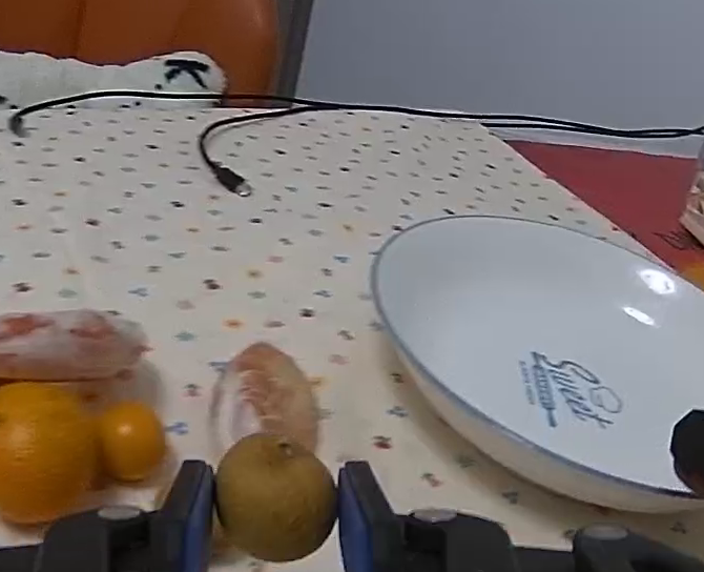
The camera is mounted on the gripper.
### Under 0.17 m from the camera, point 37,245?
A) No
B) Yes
A

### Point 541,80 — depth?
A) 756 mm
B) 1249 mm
B

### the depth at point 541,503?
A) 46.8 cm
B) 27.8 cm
B

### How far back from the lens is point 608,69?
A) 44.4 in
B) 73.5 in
A

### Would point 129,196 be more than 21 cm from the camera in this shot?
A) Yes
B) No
A

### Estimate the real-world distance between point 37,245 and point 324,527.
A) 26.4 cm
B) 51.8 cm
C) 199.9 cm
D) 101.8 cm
A

